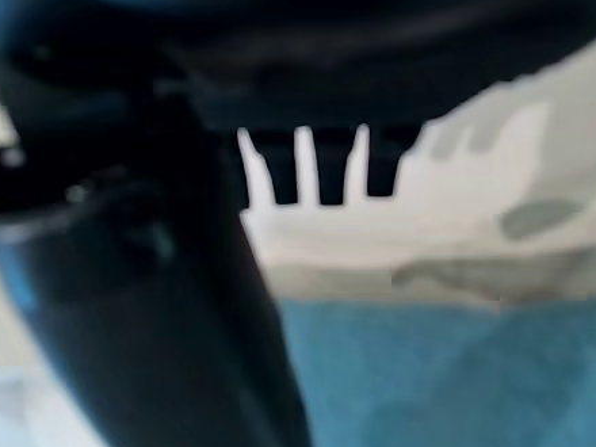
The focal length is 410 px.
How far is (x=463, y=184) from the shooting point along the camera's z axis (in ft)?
0.921

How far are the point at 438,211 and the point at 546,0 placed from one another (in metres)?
0.263

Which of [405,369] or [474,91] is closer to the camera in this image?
[474,91]

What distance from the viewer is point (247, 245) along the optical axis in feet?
0.275

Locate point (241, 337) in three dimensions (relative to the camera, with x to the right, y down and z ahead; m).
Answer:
(-0.011, 0.023, 0.083)

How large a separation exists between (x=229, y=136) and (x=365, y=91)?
0.033 metres

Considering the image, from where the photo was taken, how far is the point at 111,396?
8.1 centimetres

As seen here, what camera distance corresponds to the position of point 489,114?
10.08 inches

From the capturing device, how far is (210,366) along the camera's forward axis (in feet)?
0.266

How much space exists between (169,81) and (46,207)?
1.06 inches

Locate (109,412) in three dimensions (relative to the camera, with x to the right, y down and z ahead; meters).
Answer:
(-0.036, 0.036, 0.083)

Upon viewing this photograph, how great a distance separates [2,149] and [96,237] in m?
0.025

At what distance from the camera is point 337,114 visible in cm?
6.9

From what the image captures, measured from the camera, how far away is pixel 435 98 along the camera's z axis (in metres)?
0.065

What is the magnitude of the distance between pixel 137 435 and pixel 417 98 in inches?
3.33

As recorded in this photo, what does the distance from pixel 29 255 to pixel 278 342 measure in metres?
0.051

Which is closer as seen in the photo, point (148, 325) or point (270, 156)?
point (148, 325)

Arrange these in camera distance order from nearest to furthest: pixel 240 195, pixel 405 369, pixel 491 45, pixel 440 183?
pixel 491 45 < pixel 240 195 < pixel 405 369 < pixel 440 183

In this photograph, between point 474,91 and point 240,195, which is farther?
point 240,195

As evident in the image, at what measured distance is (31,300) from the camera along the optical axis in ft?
0.226

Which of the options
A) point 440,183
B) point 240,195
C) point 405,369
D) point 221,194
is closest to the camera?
point 221,194

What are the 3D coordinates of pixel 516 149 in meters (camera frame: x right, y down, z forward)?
(0.139, -0.047, 0.249)

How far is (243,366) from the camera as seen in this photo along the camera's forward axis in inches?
3.34
